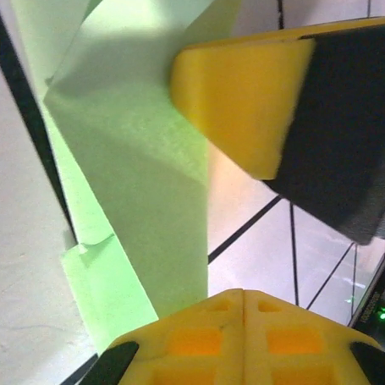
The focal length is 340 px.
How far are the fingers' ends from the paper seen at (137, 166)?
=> Approximately 48 mm.
